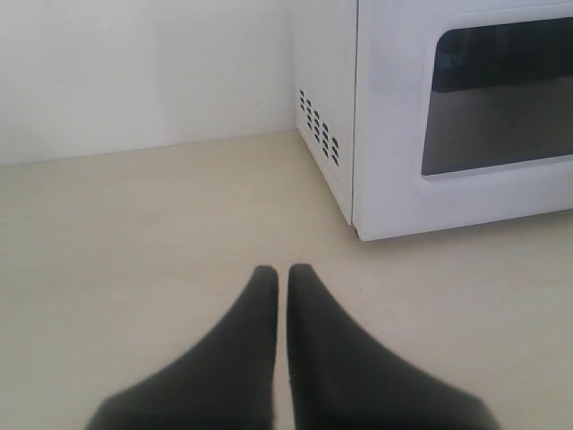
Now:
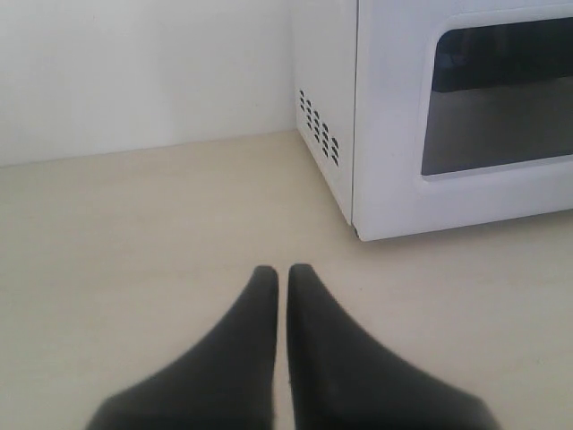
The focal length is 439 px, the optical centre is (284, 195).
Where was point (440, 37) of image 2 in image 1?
[440, 37]
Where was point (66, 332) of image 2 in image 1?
[67, 333]
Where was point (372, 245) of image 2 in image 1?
[372, 244]
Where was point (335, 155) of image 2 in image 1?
[335, 155]
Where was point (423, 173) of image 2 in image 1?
[423, 173]
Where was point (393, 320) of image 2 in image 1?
[393, 320]
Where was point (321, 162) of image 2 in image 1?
[321, 162]
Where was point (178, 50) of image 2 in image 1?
[178, 50]
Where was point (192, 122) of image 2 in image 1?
[191, 122]
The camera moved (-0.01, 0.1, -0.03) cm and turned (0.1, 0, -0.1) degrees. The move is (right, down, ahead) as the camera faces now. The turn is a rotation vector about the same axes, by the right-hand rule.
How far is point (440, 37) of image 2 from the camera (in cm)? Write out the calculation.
In image 1: (440, 37)
Lens distortion: small
Corrected for the turn = (440, 37) rotated by (-0.1, 0, 0.1) degrees = (440, 38)
Disparity in y = 38 - 37 = 1 px, too small to triangulate
Depth by eye ≈ 32.4 cm
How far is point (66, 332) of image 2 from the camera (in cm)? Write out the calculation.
In image 1: (67, 333)
Lens distortion: small
Corrected for the turn = (67, 333) rotated by (-0.1, 0, 0.1) degrees = (67, 333)
Disparity in x = 67 - 66 = 1 px, too small to triangulate
Depth by eye ≈ 36.3 cm
